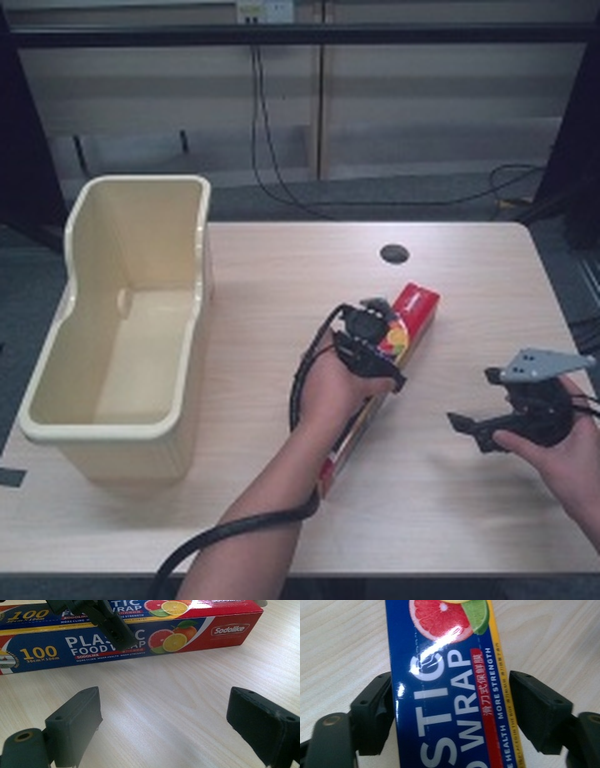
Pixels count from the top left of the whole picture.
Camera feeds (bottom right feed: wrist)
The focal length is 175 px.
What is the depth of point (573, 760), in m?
0.06
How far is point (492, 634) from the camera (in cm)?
8.2
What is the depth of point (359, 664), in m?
0.12
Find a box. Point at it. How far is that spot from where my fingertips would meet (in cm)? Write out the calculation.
Where the fingertips would meet: pixel (450, 683), depth ≈ 11.4 cm
Box: pixel (454, 655), depth ≈ 7.7 cm
Forward = object depth - fingertip depth = 7.7 - 11.4 = -3.7 cm
Right of the fingertips ≈ -0.1 cm
Down from the fingertips ≈ -1.4 cm
Straight-line distance = sqrt(forward^2 + right^2 + down^2) = sqrt((-3.7)^2 + (-0.1)^2 + (-1.4)^2) = 4.0 cm
